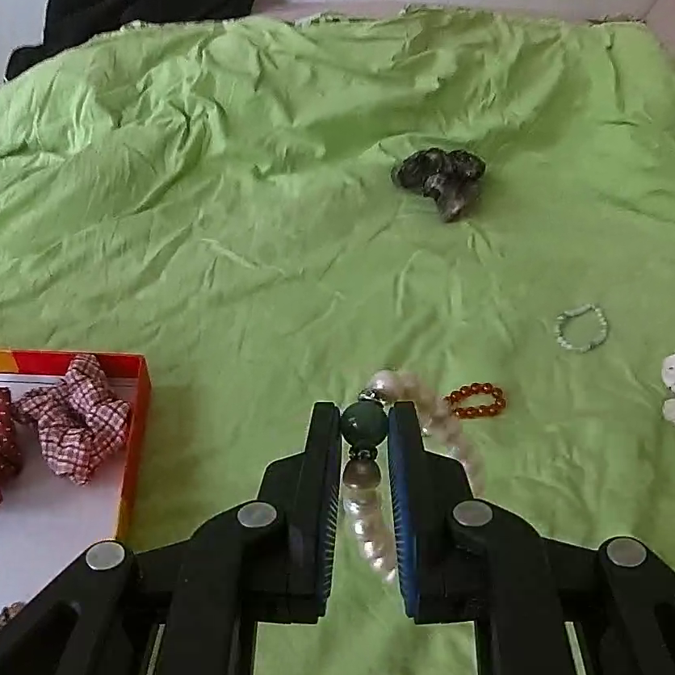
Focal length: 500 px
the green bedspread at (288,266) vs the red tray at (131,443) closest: the red tray
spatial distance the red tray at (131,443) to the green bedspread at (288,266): 23 cm
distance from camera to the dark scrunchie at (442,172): 51 cm
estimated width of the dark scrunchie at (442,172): 8 cm
